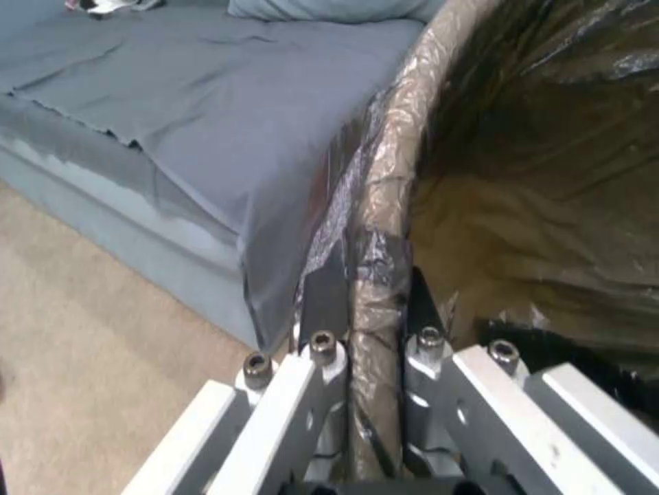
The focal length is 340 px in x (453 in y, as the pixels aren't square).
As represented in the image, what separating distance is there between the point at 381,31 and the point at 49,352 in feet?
2.89

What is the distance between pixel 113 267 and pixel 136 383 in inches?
11.72

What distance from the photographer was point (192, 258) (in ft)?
1.94

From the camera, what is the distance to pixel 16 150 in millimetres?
767

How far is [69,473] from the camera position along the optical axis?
1.669 ft

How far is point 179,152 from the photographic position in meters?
0.49

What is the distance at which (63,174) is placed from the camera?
69.2 cm

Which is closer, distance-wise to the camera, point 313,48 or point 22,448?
point 22,448

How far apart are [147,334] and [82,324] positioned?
143mm

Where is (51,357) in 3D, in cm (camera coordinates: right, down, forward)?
(-52.9, 14.9, 63.6)

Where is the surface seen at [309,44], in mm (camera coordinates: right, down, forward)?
(-43, -364, 779)

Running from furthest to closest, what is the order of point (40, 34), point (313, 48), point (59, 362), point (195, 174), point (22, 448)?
point (40, 34) → point (313, 48) → point (59, 362) → point (22, 448) → point (195, 174)

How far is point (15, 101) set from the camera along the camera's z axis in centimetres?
66.2

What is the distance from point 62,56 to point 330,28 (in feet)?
2.19

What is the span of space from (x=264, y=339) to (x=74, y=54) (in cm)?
77.9

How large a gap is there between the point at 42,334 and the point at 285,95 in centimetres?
60.2

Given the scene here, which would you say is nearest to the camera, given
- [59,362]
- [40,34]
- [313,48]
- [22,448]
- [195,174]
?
[195,174]

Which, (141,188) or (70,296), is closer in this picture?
(141,188)

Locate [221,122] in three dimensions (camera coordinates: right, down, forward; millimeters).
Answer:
(-173, -158, 542)

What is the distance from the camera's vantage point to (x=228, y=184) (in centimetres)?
43.5

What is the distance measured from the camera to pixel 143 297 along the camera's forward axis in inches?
28.97

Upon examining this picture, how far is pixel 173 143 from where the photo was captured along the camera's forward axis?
507 mm

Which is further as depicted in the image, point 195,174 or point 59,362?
point 59,362
